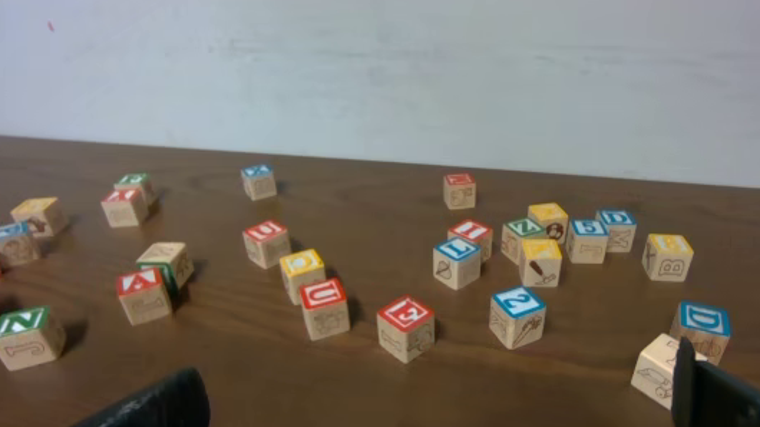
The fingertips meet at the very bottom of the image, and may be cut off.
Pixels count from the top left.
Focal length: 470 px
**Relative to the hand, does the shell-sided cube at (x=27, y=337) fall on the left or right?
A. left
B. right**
A

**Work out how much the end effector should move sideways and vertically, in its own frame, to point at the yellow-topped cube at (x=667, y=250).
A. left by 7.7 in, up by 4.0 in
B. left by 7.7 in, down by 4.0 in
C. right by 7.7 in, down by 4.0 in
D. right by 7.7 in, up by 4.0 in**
C

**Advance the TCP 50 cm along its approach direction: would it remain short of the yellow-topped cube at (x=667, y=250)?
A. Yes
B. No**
B

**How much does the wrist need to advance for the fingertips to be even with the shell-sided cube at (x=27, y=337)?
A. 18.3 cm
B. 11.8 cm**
A

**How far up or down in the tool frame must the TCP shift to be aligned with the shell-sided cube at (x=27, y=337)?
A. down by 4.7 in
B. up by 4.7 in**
A

